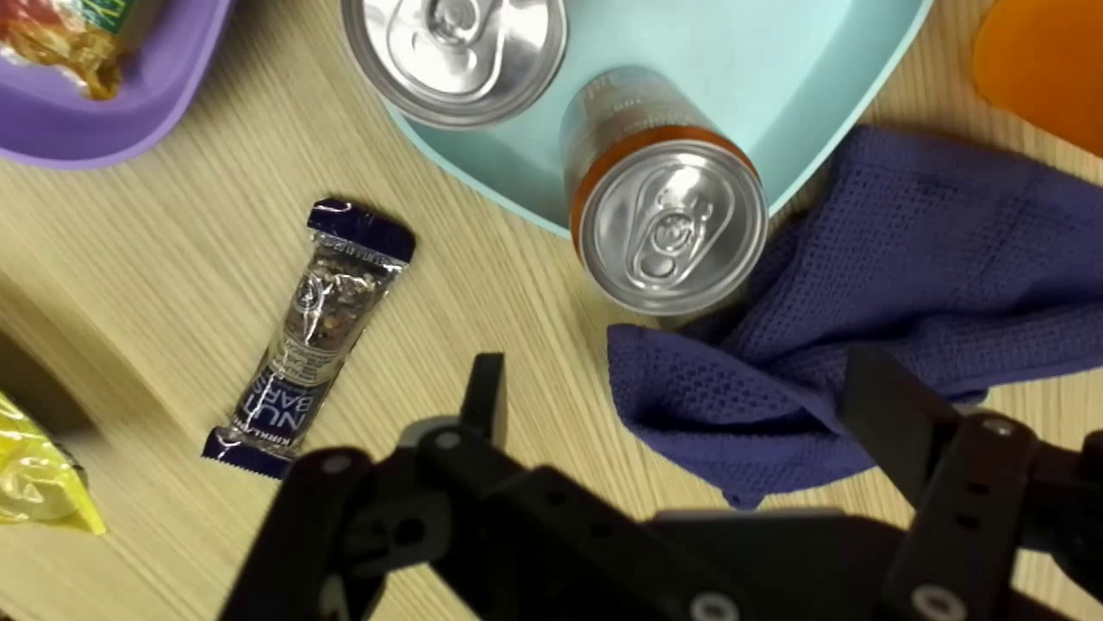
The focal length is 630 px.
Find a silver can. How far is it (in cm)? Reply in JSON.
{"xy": [458, 57], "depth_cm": 15.4}
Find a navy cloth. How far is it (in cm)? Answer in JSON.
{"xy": [940, 264], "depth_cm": 29.2}
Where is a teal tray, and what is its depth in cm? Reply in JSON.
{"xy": [779, 63], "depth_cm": 26.0}
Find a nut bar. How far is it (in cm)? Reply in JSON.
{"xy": [362, 257], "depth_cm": 27.8}
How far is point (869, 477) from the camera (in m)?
0.374
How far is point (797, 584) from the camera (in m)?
0.080
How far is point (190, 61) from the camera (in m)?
0.246
